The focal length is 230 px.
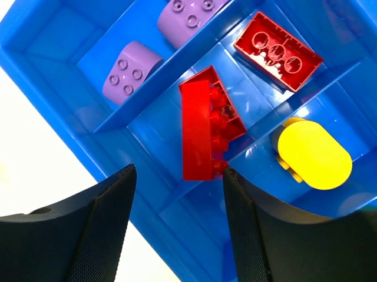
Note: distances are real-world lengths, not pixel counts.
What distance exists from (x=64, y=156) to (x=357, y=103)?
0.959 ft

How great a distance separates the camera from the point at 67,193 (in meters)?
0.271

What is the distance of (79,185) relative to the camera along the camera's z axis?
26.6 centimetres

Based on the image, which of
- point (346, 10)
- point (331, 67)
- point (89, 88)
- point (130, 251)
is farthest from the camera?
point (130, 251)

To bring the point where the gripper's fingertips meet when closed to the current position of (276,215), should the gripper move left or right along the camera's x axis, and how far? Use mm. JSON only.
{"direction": "right", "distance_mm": 34}

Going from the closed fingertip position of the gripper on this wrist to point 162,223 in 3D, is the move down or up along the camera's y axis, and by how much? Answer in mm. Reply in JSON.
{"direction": "down", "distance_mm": 47}

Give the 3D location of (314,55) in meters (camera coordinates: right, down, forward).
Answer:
(0.096, -0.068, 0.173)

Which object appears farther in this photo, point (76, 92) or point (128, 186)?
point (76, 92)

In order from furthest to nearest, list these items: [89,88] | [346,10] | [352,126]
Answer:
[89,88] > [352,126] > [346,10]

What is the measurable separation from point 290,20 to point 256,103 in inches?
2.79

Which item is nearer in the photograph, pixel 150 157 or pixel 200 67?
pixel 200 67

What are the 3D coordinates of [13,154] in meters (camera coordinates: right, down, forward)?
(-0.211, 0.012, 0.274)

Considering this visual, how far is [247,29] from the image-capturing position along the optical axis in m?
0.182

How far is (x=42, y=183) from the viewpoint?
0.900 feet

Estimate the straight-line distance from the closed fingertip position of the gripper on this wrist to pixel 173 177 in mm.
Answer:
90

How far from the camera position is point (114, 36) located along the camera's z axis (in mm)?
223

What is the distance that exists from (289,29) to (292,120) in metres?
0.075

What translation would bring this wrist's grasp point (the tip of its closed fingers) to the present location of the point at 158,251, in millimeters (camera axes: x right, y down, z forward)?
(-16, 60, 15)

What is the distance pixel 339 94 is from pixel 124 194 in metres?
0.189

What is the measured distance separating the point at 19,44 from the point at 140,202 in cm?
14.6

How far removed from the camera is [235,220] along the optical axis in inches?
4.32

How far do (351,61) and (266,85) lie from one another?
67mm

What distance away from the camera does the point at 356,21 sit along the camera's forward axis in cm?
12.3

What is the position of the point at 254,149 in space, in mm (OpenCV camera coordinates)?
(63, 5, 220)

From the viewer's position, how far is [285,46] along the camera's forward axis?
0.596 feet

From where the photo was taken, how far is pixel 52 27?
173mm

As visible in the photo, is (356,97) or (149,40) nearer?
(356,97)
